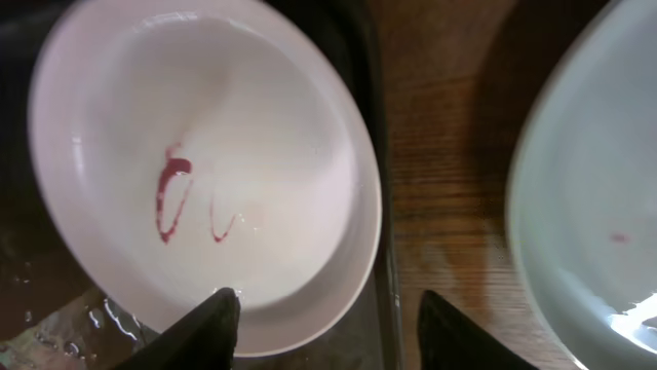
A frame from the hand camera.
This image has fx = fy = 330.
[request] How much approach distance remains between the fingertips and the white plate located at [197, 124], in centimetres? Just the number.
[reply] 10.3
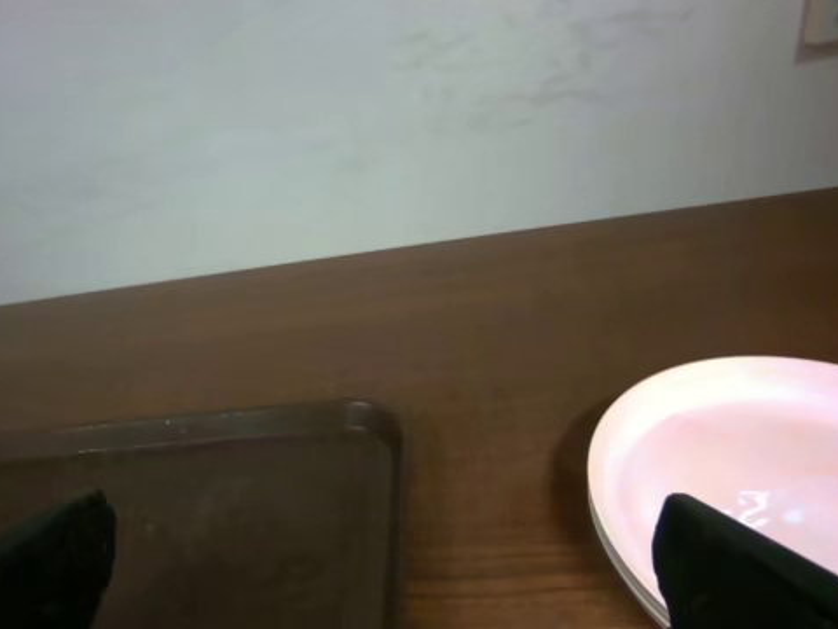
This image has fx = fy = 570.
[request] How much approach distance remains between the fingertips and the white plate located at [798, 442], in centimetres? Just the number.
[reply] 16.9
